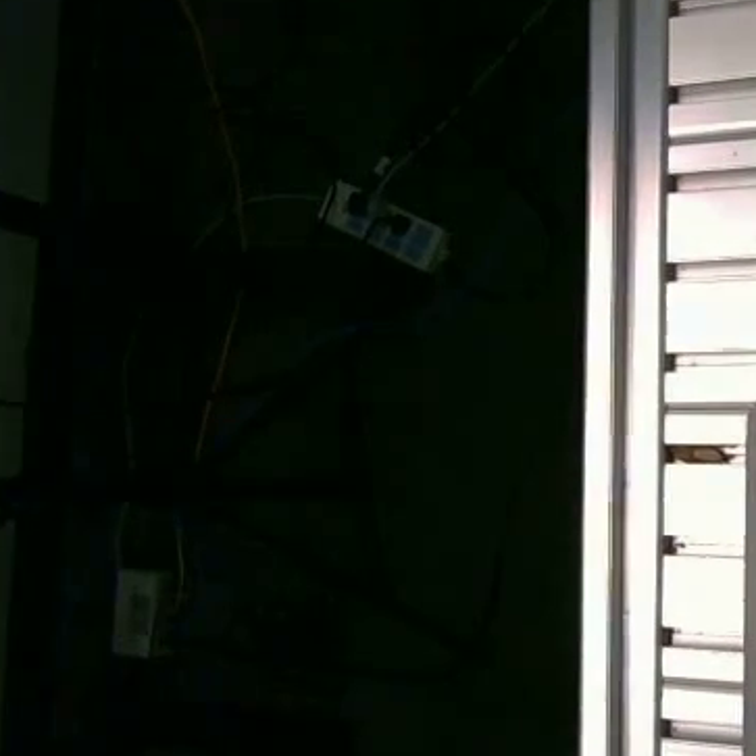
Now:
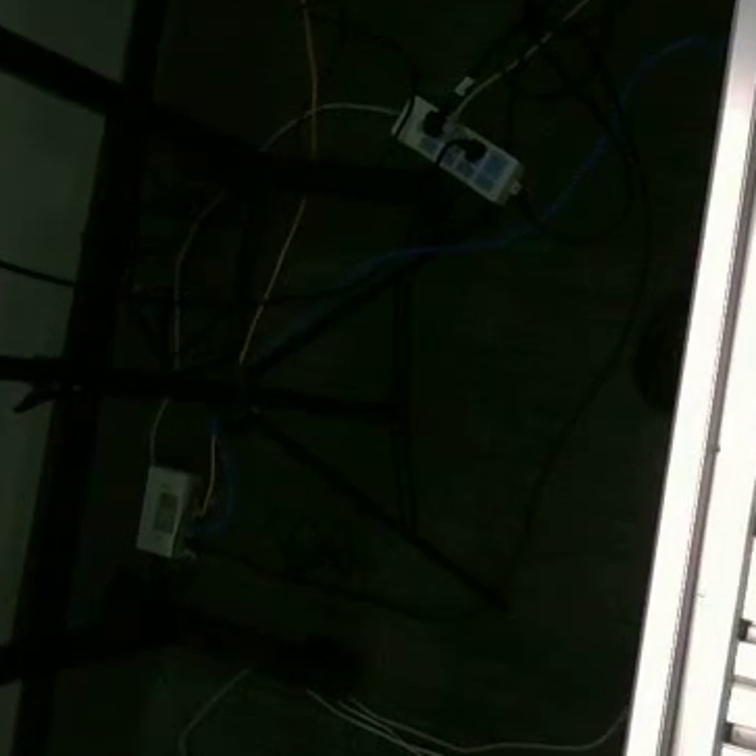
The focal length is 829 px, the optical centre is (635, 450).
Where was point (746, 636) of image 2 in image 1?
[670, 641]
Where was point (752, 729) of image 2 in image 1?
[687, 723]
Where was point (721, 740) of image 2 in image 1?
[660, 738]
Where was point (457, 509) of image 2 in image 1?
[425, 570]
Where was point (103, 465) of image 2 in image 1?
[70, 576]
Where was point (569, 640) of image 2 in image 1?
[550, 681]
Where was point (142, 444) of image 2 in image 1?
[108, 550]
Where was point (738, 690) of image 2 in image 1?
[668, 690]
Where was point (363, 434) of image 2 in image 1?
[325, 510]
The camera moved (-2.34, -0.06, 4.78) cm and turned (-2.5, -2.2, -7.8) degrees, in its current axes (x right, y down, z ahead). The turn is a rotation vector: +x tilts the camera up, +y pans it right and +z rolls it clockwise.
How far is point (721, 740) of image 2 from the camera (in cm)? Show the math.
Match in image 1: (660, 738)
Lens distortion: small
With the camera's turn undone = (660, 738) rotated by (2.5, 2.2, 7.8) degrees = (655, 701)
Shift in x = 655 − 721 = -66 px
Pixels from centre = 655 − 635 = 20 px
Depth = (focal length × move right − pixels from centre × move ahead) ÷ shift = (829 × (-2.34) − 20 × 4.78) ÷ (-66) = (-1939.86 − 95.6) ÷ (-66) = -2035.46 ÷ (-66) = 30.8 cm
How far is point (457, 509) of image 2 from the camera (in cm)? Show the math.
Match in image 1: (425, 570)
Lens distortion: small
With the camera's turn undone = (425, 570) rotated by (2.5, 2.2, 7.8) degrees = (448, 505)
Shift in x = 448 − 457 = -9 px, too small to triangulate
Depth ≈ 115.9 cm
